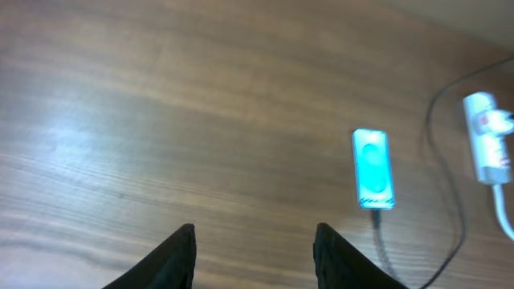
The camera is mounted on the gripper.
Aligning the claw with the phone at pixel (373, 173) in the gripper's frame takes 212 mm to the right and 184 mm down.
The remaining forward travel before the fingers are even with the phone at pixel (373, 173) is 333 mm.
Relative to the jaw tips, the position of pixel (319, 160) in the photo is higher.
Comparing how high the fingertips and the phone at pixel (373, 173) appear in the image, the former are lower.
